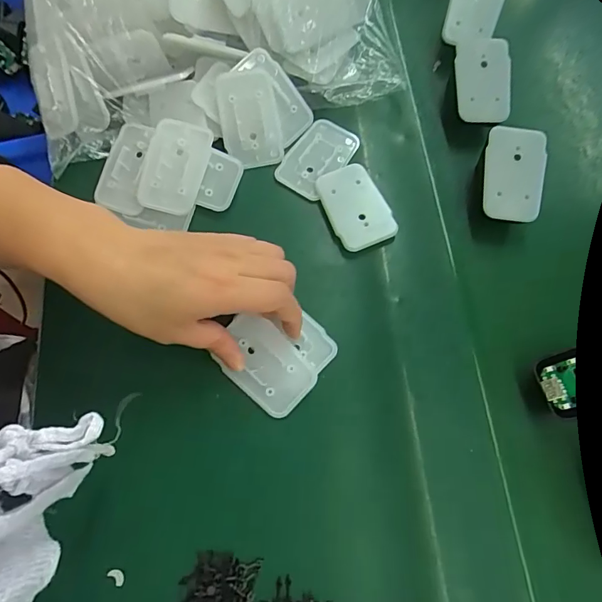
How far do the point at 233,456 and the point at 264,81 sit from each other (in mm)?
268

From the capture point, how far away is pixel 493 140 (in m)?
0.316

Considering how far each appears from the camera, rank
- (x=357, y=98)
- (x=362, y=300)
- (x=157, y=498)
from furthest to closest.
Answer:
(x=357, y=98) > (x=362, y=300) > (x=157, y=498)

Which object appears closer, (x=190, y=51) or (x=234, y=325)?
(x=234, y=325)

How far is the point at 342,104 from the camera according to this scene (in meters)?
0.352

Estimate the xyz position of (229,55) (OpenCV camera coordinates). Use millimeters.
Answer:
(-53, -184, 333)

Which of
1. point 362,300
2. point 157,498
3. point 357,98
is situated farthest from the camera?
point 357,98

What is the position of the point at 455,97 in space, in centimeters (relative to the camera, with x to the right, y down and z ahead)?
(12.2, -16.1, 35.1)

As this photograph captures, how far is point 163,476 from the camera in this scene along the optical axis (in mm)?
280

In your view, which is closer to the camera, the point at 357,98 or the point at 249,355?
the point at 249,355

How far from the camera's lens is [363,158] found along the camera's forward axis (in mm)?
342

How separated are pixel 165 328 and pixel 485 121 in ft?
0.944

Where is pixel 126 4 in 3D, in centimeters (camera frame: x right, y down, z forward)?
(-12.3, -20.9, 31.2)

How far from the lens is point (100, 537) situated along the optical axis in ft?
0.872

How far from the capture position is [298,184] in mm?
343

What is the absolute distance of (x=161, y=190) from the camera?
12.79 inches

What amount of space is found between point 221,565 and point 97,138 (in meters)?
0.309

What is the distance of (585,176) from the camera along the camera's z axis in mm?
353

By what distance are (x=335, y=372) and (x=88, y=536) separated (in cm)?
17.9

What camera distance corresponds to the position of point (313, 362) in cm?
29.8

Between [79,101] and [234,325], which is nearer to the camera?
[234,325]

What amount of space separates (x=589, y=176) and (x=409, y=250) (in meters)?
0.164

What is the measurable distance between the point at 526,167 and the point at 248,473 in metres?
0.286
